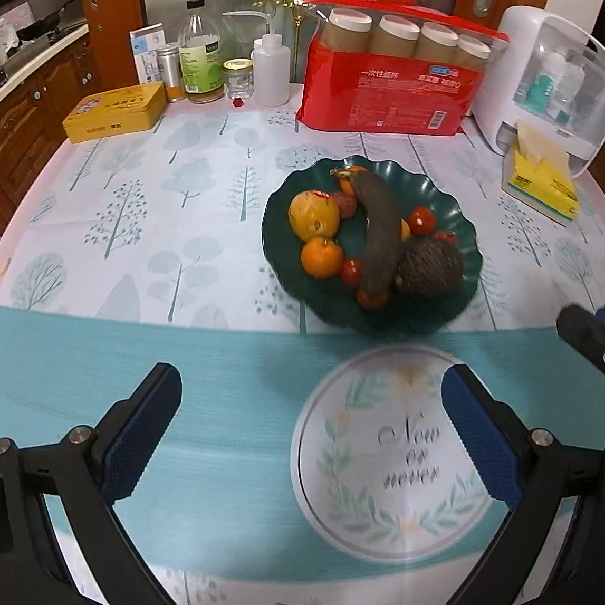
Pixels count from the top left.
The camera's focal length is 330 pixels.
If motion from the orange @ (322, 257)'s position to the brown spiky round fruit @ (431, 265)'s position continued one more equal step, would it end up to the left or right of the brown spiky round fruit @ (431, 265)?
right

For a person standing opposite the camera and facing it, which side of the orange @ (322, 257) is the brown spiky round fruit @ (431, 265) on from their point of view, left or right?
left

Of two statements, 'the dark green plate @ (457, 217) is left of the centre' and 'the dark green plate @ (457, 217) is right of the centre', which is true, the first or the second?
the second

If the camera panned left, would the dark green plate @ (457, 217)'s distance from the centre of the view grow?
yes

